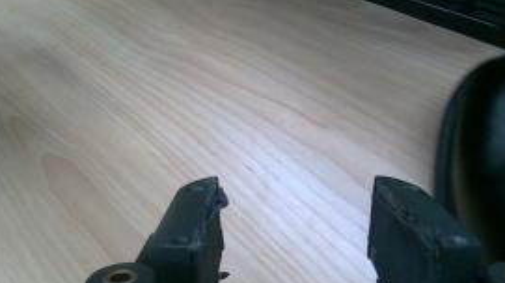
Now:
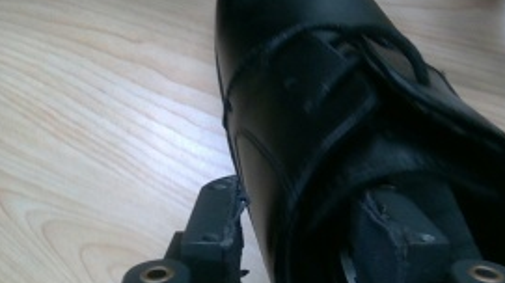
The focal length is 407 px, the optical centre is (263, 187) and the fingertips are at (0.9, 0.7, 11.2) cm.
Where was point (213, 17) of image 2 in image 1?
[432, 125]
